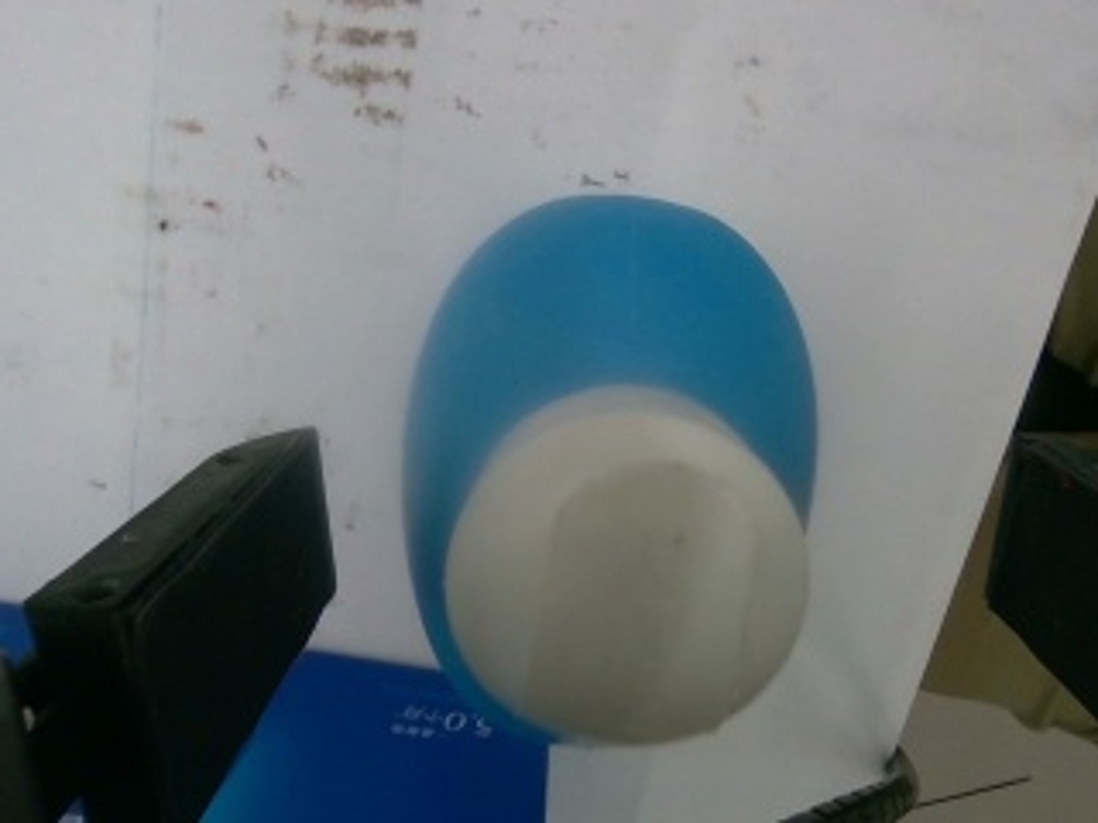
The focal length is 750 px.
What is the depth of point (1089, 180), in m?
0.238
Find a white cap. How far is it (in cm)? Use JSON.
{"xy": [626, 557], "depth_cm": 5.4}
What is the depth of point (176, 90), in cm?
22.7
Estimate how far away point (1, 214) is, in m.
0.235
